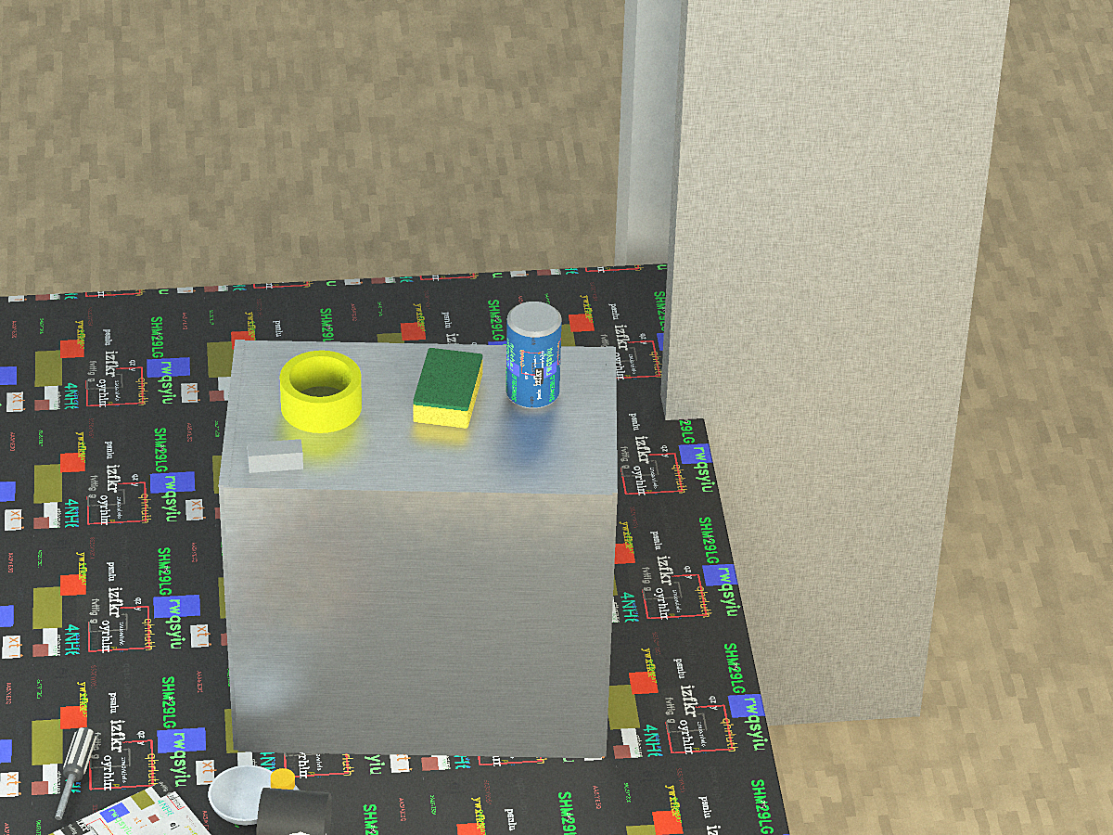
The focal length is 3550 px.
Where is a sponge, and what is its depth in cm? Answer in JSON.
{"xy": [447, 388], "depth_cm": 431.7}
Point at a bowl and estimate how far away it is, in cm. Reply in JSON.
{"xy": [238, 793], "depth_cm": 446.4}
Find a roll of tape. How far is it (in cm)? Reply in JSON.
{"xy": [326, 407], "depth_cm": 427.6}
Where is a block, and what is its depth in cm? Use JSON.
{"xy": [275, 456], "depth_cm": 423.3}
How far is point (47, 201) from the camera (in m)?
6.42
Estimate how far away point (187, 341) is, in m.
5.13
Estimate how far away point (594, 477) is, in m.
4.25
